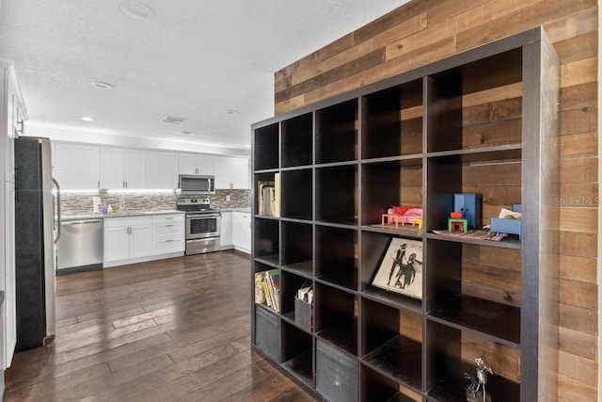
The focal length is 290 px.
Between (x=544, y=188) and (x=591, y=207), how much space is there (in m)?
0.29

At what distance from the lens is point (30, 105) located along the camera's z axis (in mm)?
3578

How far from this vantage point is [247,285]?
4.23 meters

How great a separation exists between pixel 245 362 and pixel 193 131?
13.4 ft

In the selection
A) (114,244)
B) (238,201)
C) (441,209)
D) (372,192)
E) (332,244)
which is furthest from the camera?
(238,201)

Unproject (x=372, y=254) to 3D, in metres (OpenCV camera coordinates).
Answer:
(0.41, 0.31, 1.69)

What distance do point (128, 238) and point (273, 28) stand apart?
4.89 m

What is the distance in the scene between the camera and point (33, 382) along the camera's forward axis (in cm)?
212

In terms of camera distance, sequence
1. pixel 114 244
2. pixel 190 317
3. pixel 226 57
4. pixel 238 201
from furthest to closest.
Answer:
1. pixel 238 201
2. pixel 114 244
3. pixel 190 317
4. pixel 226 57

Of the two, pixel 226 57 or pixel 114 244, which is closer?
pixel 226 57

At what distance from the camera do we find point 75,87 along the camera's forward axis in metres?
2.99

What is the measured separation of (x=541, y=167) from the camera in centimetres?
100

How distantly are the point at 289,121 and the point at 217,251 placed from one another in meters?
4.97

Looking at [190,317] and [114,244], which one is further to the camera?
[114,244]

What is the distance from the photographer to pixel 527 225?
40.3 inches

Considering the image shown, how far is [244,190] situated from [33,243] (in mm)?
5185

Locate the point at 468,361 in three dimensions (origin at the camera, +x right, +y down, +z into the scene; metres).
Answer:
(0.86, 0.82, 1.50)

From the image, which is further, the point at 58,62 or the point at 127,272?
the point at 127,272

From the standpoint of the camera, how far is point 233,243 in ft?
22.2

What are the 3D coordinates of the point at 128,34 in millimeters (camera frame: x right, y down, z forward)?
(-1188, -1146, 2018)

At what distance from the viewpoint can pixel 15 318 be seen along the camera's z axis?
2.48 m

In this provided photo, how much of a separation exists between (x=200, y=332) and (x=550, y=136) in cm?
300

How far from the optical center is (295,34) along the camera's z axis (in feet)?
6.64
